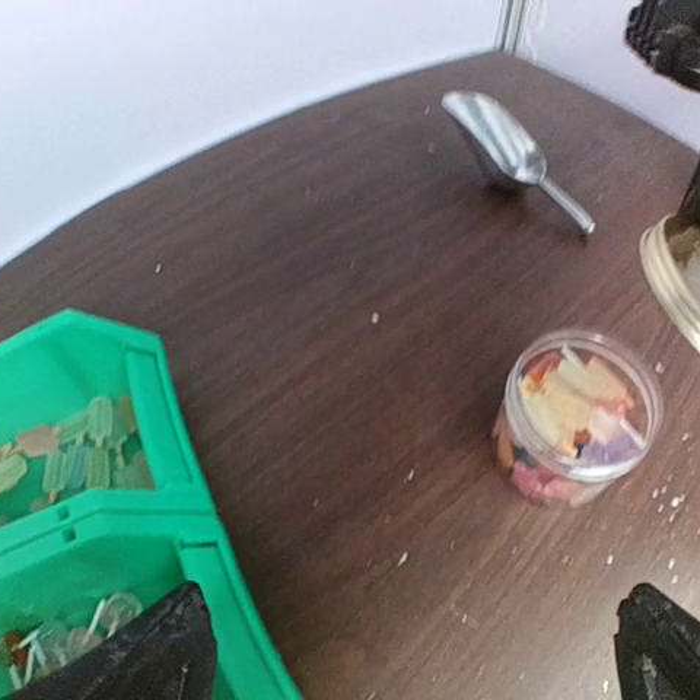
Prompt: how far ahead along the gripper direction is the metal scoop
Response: 0.370 m or so.

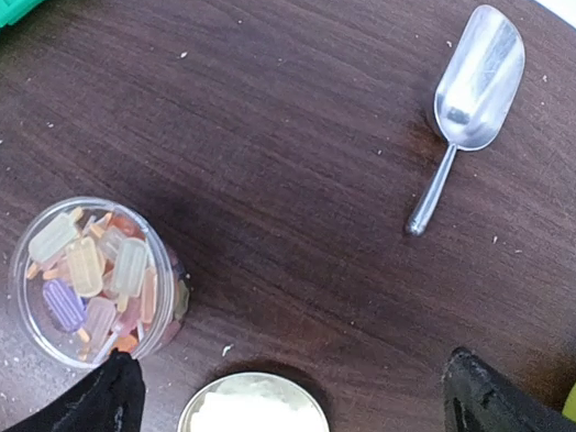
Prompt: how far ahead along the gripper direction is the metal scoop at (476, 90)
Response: 0.170 m or so.

